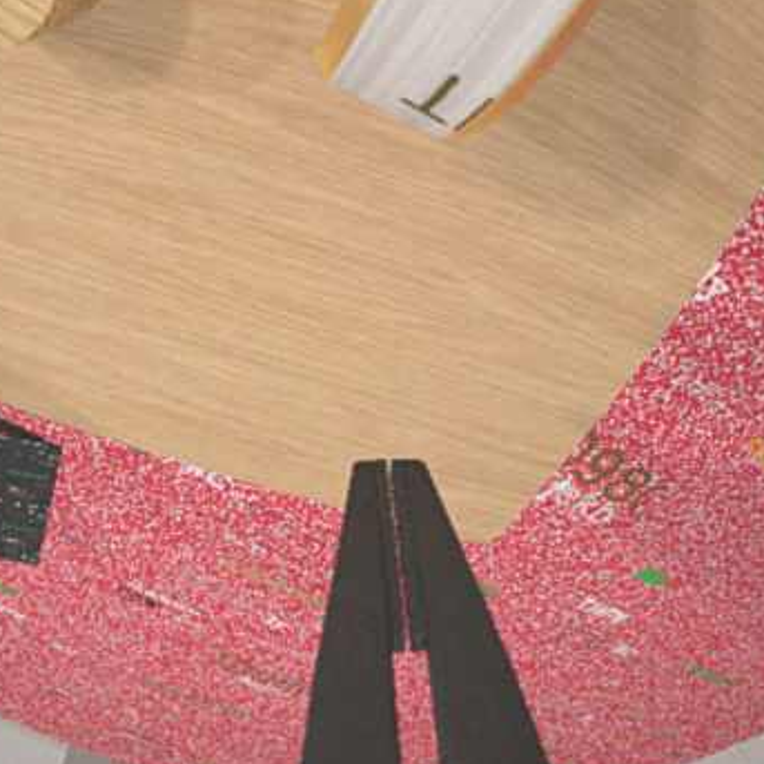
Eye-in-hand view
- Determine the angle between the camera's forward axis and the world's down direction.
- approximately 41°
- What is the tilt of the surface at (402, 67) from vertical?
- approximately 51°
